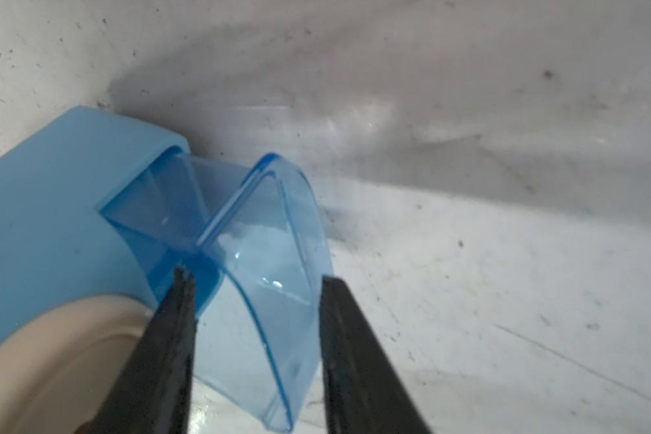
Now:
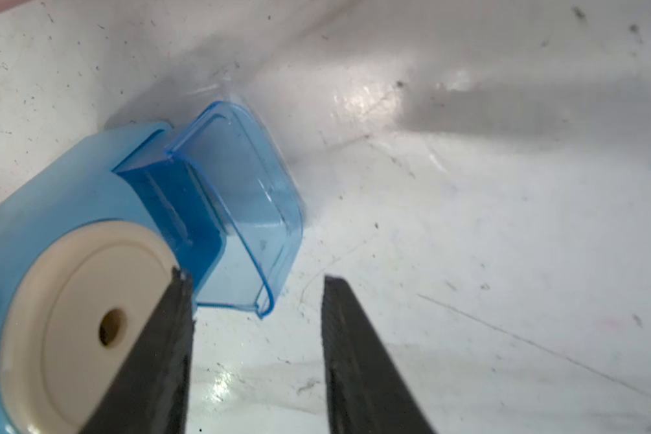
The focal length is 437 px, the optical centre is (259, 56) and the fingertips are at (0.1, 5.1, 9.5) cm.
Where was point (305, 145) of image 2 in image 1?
[384, 140]
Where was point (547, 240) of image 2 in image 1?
out of view
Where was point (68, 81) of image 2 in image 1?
[62, 35]
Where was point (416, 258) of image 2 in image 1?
[505, 285]
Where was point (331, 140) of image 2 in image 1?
[424, 138]
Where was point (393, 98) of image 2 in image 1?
[532, 92]
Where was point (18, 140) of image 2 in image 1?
out of view
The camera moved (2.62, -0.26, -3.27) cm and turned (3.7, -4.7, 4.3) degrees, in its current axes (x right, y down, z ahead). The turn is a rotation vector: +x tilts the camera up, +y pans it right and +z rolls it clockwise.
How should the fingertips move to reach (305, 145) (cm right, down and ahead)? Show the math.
Match in image 1: (384, 140)
Lens distortion: small
With the camera's turn undone = (384, 140) rotated by (-3.7, 4.7, -4.3) degrees = (433, 161)
Disparity in x = 433 − 305 = 128 px
Pixels from centre = 433 − 259 = 174 px
Depth = (focal length × move right − pixels from centre × move ahead) / disparity = (437 × 2.62 − 174 × (-3.27)) / 128 = (1144.94 − (-568.98)) / 128 = 1713.92 / 128 = 13.4 cm
Right of the camera = (x − centre x) × depth / focal length = (305 − 259) × 13.4 / 437 = 1.4 cm
Down from the camera = (y − centre y) × depth / focal length = (145 − 56) × 13.4 / 437 = 2.7 cm
From the fingertips = (right, down, depth) − fingertips = (1.4, 2.7, 13.4) − (0.1, 5.1, 9.5) = (1.3, -2.4, 3.9) cm
Between the fingers? no
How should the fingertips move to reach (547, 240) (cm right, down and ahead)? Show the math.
Match in image 1: out of view, so can't triangulate
Depth by eye ≈ 10.9 cm
Right of the camera ≈ 7.2 cm
Down from the camera ≈ 4.3 cm
From the fingertips = (right, down, depth) − fingertips = (7.2, 4.3, 10.9) − (0.1, 5.1, 9.5) = (7.1, -0.8, 1.4) cm
Between the fingers? no
